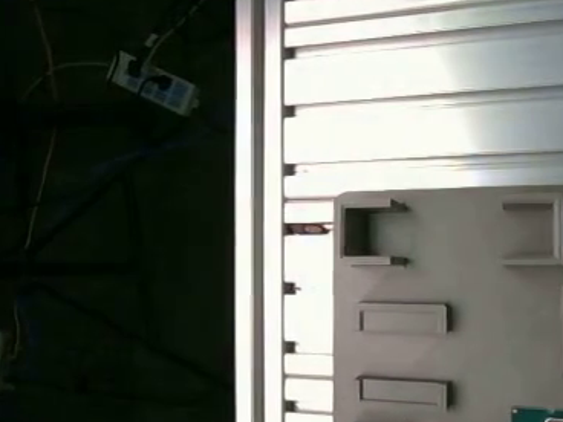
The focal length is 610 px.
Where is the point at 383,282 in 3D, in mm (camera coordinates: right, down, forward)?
(64, 45, 374)

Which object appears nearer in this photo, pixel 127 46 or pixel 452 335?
pixel 452 335

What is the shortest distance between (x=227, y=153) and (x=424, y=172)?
36.62 inches

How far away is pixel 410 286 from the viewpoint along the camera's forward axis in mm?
366

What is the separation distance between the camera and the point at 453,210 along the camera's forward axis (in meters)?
0.361

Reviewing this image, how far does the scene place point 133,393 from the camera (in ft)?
4.383

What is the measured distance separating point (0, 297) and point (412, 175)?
1365 mm

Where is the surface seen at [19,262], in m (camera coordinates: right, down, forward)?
(-0.605, 0.122, 1.483)

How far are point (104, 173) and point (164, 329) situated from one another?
371 millimetres

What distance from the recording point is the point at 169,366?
1306mm

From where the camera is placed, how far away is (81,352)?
1.396 meters

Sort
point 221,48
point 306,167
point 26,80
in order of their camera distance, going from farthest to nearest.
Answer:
1. point 26,80
2. point 221,48
3. point 306,167

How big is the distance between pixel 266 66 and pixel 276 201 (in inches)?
3.59

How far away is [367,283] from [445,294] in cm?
5.0

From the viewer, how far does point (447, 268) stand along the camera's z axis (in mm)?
359

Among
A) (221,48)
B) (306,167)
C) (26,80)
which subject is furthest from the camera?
(26,80)

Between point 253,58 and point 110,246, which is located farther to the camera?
point 110,246

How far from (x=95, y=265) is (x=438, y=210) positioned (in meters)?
1.153

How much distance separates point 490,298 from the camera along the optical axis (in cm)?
34.7

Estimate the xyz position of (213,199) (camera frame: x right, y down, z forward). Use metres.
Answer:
(-0.137, -0.022, 1.287)

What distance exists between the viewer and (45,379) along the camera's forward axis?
143.1cm

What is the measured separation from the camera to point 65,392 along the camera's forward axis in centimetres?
140.8

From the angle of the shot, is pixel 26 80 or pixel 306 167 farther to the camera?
pixel 26 80
